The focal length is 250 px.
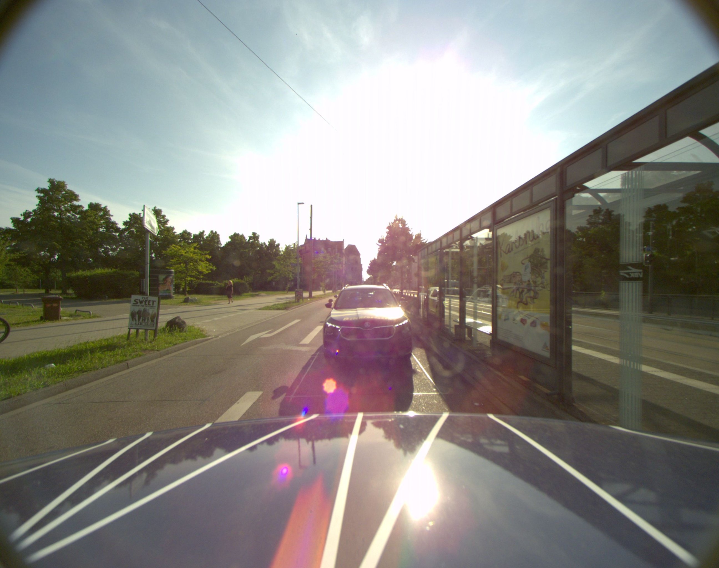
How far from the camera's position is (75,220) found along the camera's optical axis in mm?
31488

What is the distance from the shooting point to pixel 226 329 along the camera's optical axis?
31.9ft

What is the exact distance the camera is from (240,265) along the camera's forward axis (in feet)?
183

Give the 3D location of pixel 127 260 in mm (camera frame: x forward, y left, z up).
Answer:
(35135, 32470, 3658)

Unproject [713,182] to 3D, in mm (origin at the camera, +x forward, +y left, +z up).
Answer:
(2584, -3605, 1072)

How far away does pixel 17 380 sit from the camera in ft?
14.0

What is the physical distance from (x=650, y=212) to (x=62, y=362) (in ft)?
29.5

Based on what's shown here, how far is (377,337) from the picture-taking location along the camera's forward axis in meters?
4.37

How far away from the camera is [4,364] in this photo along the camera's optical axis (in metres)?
5.03

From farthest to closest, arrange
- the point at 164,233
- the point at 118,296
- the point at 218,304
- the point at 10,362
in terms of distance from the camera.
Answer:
1. the point at 164,233
2. the point at 118,296
3. the point at 218,304
4. the point at 10,362

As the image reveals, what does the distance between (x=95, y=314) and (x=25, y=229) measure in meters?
30.8

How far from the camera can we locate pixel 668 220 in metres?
17.9

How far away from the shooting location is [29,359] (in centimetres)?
541

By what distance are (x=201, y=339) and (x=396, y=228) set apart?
12653mm

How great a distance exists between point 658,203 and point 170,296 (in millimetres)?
27524

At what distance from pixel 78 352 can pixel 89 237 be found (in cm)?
3797

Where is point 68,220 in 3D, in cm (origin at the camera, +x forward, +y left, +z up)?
(3190, 3697, 838)

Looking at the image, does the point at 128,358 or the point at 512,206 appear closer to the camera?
the point at 512,206

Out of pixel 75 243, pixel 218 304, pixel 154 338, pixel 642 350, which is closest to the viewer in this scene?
pixel 642 350

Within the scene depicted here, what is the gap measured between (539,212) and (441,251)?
3748 mm

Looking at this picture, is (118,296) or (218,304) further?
(118,296)

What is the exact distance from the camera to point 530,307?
3.11 metres

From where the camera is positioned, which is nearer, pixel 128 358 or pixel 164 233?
pixel 128 358
